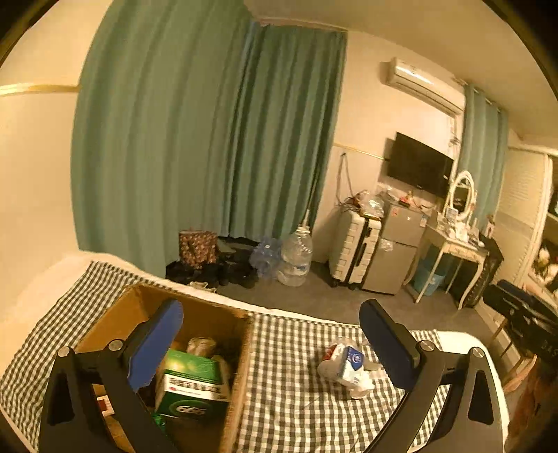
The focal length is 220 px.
proximity winner the spot at (279, 191) vs the spot at (311, 348):
the spot at (311, 348)
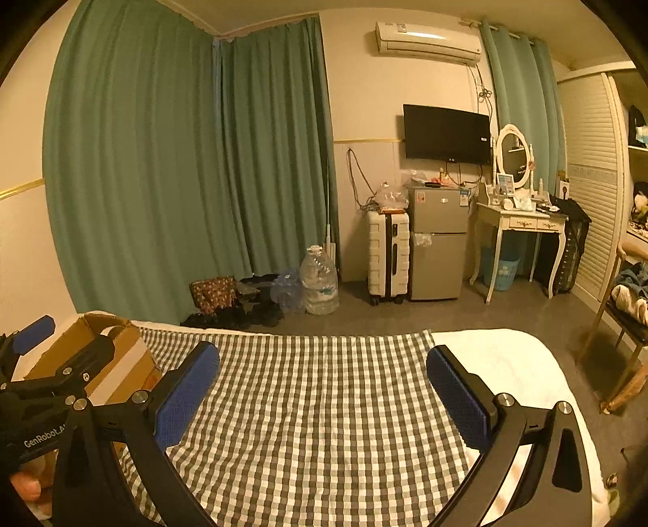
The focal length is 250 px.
proximity winner the spot at (138, 301) vs the spot at (470, 100):
the spot at (138, 301)
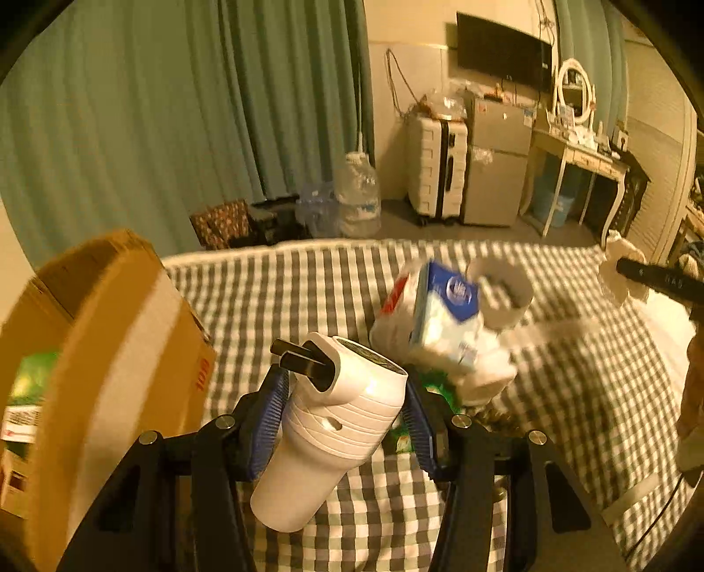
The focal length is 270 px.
proximity winner the spot at (311, 278) vs the spot at (274, 163):
the spot at (311, 278)
